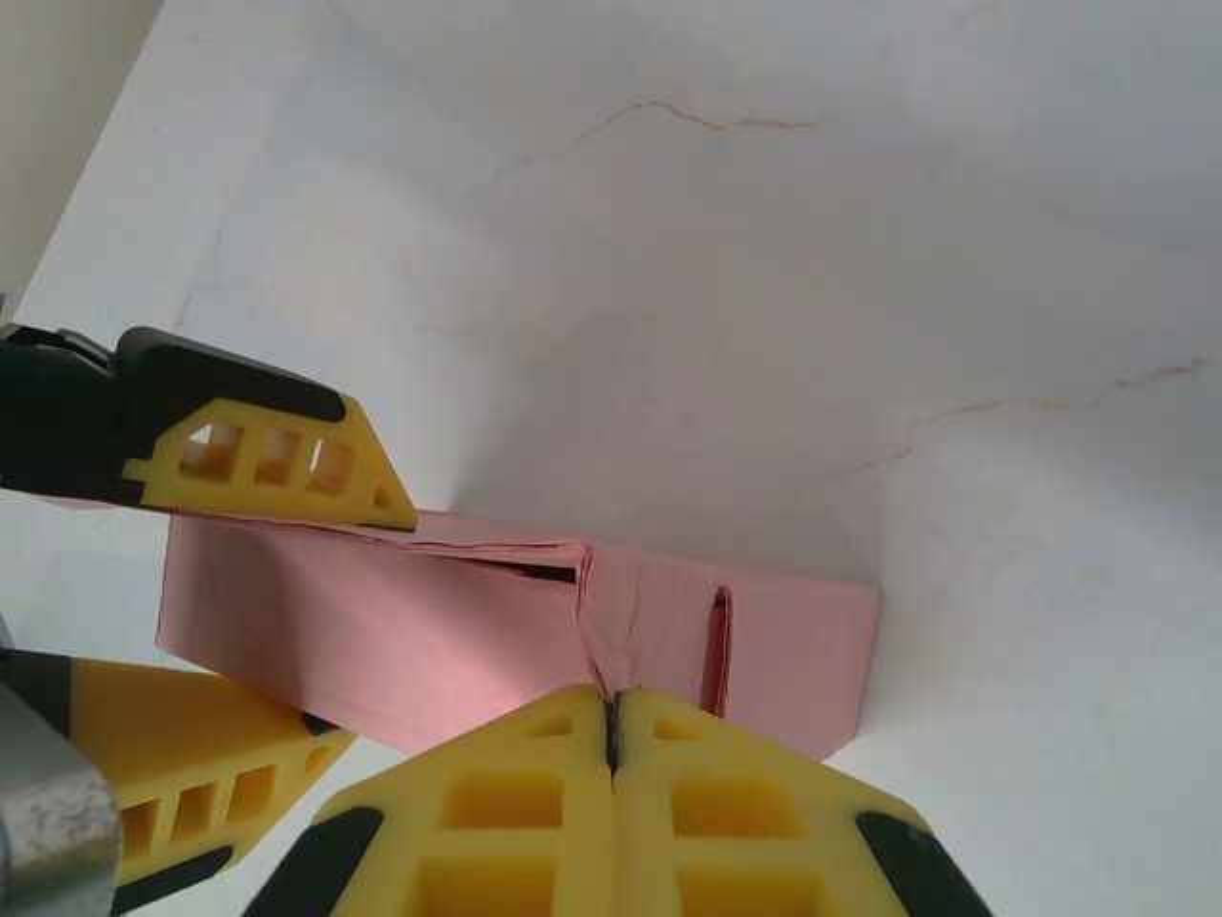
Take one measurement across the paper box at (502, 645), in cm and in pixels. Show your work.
True span ~ 17.5 cm
Endpoints: (162, 592), (862, 702)
Span in the image = sqrt((862 - 162)**2 + (702 - 592)**2) = 709 px
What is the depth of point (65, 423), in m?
0.109
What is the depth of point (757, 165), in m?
0.240
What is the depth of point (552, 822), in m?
0.071
